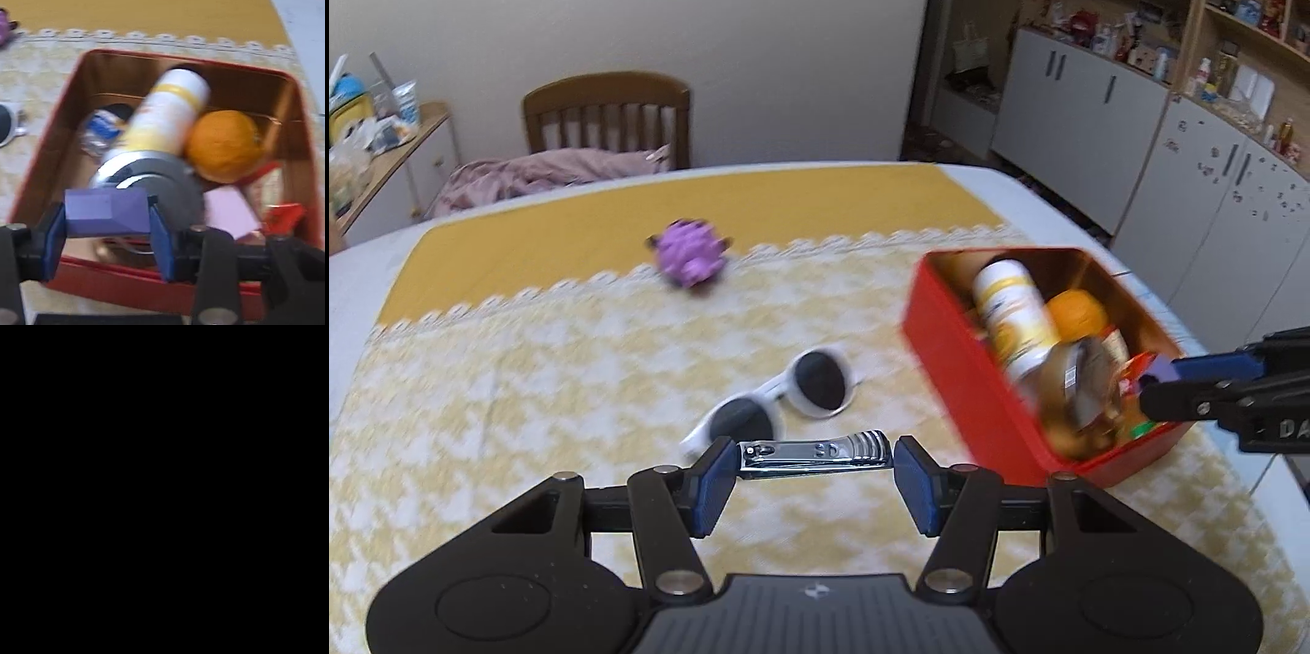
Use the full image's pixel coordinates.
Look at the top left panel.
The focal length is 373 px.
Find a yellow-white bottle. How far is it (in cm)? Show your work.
Pixel: (162, 109)
Opposite edges: (137, 107), (185, 139)
Span in the image = √((185 − 137)² + (139 − 107)²) = 58 px
True span ≈ 4.4 cm
Depth = focal length × true span ÷ span in the image = 373 × 4.4 ÷ 58 = 28.3 cm
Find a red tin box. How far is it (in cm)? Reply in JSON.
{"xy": [38, 183], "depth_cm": 24.5}
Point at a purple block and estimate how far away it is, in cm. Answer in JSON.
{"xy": [105, 212], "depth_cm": 13.7}
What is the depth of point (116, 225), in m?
0.135
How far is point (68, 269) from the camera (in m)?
0.194
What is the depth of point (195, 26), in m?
0.434
